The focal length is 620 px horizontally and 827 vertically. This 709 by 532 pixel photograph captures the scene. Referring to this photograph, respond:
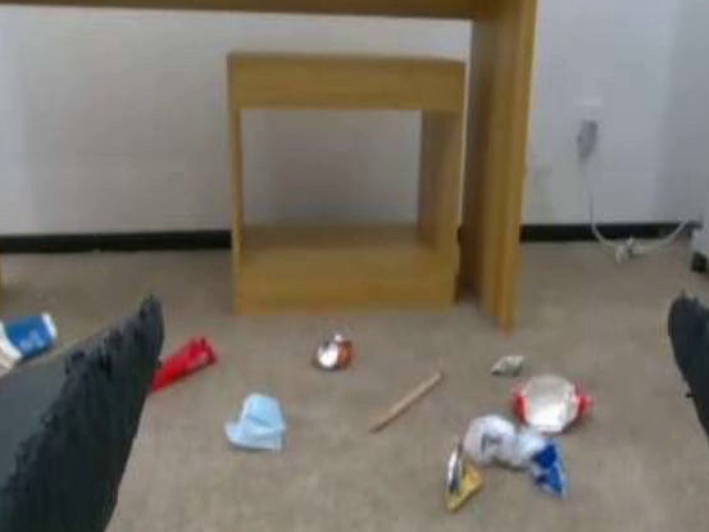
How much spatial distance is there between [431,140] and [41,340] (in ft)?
3.583

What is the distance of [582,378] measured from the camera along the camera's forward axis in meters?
1.317

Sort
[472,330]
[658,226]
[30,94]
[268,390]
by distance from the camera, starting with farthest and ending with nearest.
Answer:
1. [658,226]
2. [30,94]
3. [472,330]
4. [268,390]

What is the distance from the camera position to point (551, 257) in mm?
2041

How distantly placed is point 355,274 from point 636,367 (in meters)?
0.704

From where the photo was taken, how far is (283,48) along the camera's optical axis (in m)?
1.960

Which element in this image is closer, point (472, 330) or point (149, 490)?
point (149, 490)

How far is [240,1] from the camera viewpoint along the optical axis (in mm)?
1632

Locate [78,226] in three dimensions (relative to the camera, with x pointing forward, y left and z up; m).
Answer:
(1.966, 0.875, 0.092)

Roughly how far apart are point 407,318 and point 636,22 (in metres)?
1.210

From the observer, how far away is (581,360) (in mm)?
1389

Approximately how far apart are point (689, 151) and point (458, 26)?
36.70 inches

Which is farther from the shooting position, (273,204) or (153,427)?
(273,204)

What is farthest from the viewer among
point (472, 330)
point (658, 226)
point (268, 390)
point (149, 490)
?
point (658, 226)

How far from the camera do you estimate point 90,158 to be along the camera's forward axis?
193.6 cm

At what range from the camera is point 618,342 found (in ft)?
4.835

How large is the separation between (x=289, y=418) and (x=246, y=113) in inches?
40.30

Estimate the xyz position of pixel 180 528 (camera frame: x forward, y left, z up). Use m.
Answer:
(0.897, 0.260, -0.295)

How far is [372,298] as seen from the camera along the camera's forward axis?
5.325ft

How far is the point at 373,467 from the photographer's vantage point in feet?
3.380

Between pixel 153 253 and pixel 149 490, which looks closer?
pixel 149 490

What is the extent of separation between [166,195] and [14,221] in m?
0.467

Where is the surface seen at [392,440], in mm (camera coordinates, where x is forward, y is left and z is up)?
(1105, -70, -241)
